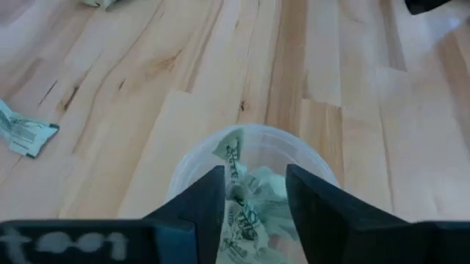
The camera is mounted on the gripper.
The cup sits 176 millimeters from the camera.
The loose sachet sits 186 millimeters from the camera.
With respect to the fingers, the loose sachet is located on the left.
